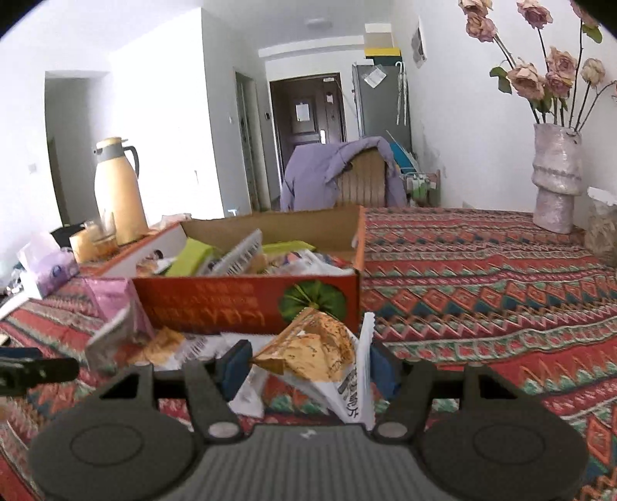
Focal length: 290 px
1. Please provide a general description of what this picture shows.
The picture shows a black gripper holding a small packet above a table with a patterned cloth, on which there are an open box of packets, a pale yellow jug and a vase of flowers.
2. What is the Euclidean distance between the crinkled white-and-orange oat crisp packet at pixel x=319, y=354 and the point at x=219, y=147?
About 3096 millimetres apart.
3. For my depth test, please say which of the point at x=195, y=352 and the patterned red tablecloth at pixel x=481, y=269 is the farther object.
I think the patterned red tablecloth at pixel x=481, y=269.
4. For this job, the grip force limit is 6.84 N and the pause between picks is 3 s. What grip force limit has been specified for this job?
The specified grip force limit is 6.84 N.
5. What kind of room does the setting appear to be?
The setting appears to be an indoor home interior with white walls.
6. does the crinkled white-and-orange oat crisp packet at pixel x=319, y=354 sit further than 52 millimetres away from the lens
Yes.
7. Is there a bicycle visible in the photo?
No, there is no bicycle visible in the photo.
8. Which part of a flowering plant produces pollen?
The anther, part of the stamen.
